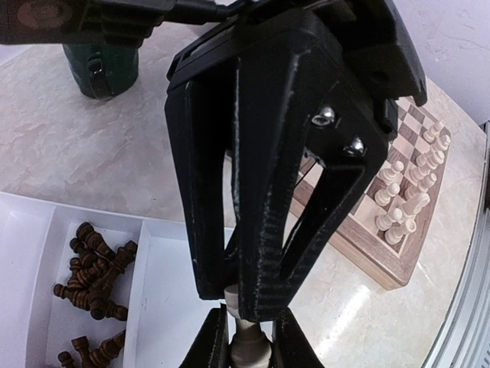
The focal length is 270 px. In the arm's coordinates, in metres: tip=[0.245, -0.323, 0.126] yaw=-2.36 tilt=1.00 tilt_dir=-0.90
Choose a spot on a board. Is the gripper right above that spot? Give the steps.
Board: pixel (357, 239)
Where the gripper would land: (249, 318)
Error right in the image ≈ 0.115 m
Error up in the image ≈ 0.066 m
Image right, in the arm's axes = (cos(yaw), sin(yaw)) = (cos(-2.36), sin(-2.36)) = (-0.710, -0.704)
Image up, in the arm's axes = (-sin(yaw), cos(yaw)) = (0.704, -0.710)
Move = error right × image right + error up × image up = 0.115 × (-0.710, -0.704) + 0.066 × (0.704, -0.710) = (-0.035, -0.128) m
Target = tip + move = (0.245, -0.323) + (-0.035, -0.128) = (0.210, -0.451) m
Distance to move = √((-0.035)² + (-0.128)²) = 0.133 m
Lined up (within 0.02 m)? 0.133 ≥ 0.02, so no
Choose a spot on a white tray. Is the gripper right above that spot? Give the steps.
White tray: pixel (40, 322)
Where the gripper would land: (249, 318)
Error right in the image ≈ -0.149 m
Error up in the image ≈ -0.020 m
Image right, in the arm's axes = (cos(yaw), sin(yaw)) = (cos(-2.36), sin(-2.36)) = (-0.710, -0.704)
Image up, in the arm's axes = (-sin(yaw), cos(yaw)) = (0.704, -0.710)
Move = error right × image right + error up × image up = -0.149 × (-0.710, -0.704) + (-0.020) × (0.704, -0.710) = (0.092, 0.119) m
Target = tip + move = (0.245, -0.323) + (0.092, 0.119) = (0.337, -0.204) m
Distance to move = √(0.092² + 0.119²) = 0.150 m
Lined up (within 0.02 m)? 0.150 ≥ 0.02, so no
